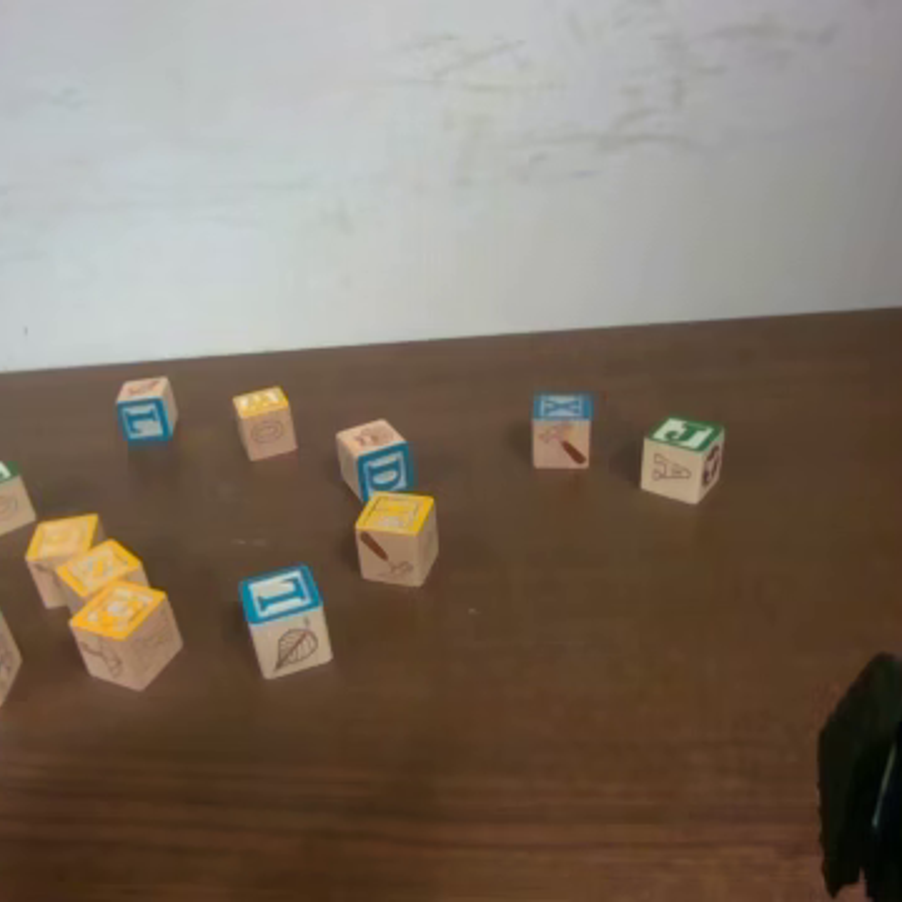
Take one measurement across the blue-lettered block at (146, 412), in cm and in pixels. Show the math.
True size ≈ 4.2 cm
Edges: (142, 379), (151, 441)
Size in the image = √((151 - 142)² + (441 - 379)²) = 63 px
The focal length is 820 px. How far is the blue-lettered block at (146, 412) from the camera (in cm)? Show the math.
Depth = focal length × true size / size in the image = 820 × 4.2 / 63 = 54.7 cm
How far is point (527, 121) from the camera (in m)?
0.550
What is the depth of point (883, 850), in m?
0.082
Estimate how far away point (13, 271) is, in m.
0.638
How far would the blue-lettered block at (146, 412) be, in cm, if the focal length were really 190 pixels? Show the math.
Depth = focal length × true size / size in the image = 190 × 4.2 / 63 = 12.7 cm
